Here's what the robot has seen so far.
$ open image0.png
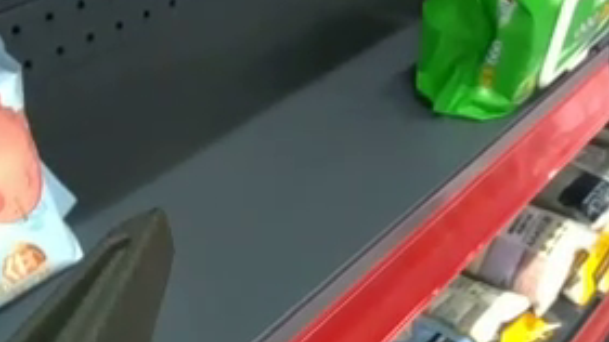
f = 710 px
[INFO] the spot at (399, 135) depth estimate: 17.6 inches
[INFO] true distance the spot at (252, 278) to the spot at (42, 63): 11.4 inches
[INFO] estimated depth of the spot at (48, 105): 20.8 inches
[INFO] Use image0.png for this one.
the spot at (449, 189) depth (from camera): 15.6 inches
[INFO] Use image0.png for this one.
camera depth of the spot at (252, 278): 13.9 inches
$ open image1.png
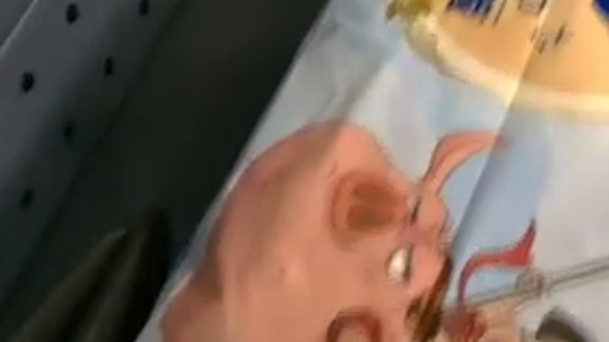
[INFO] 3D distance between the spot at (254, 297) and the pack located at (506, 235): 1.4 inches
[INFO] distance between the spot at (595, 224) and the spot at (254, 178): 2.0 inches
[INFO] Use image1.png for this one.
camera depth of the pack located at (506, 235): 3.7 inches
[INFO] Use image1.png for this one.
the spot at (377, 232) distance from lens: 3.9 inches
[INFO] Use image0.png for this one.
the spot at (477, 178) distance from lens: 16.2 inches
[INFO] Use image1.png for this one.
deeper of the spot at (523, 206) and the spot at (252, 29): the spot at (252, 29)
